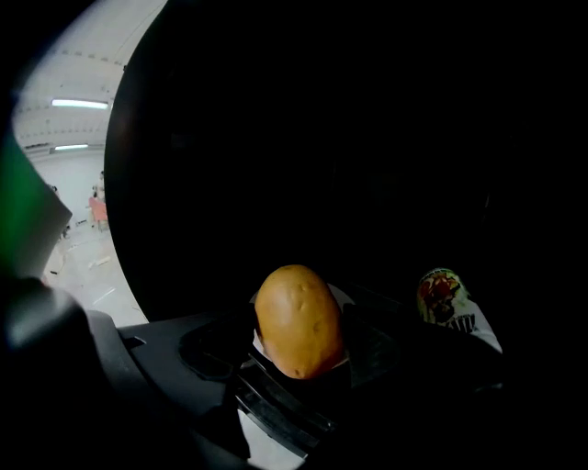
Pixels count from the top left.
How far is the point at x=303, y=329 from where the picture was taken? [mm] Reply in plain English.
Answer:
The distance between the lens and the point at x=303, y=329 is 71 mm.
What is the depth value of the potato? [mm] Reply in plain English.
Answer:
The range from the camera to the potato is 73 mm.
Guess how far the point at x=300, y=352 is from the lens. [mm] Reply in plain English.
Answer:
From where the picture was taken, the point at x=300, y=352 is about 66 mm away.
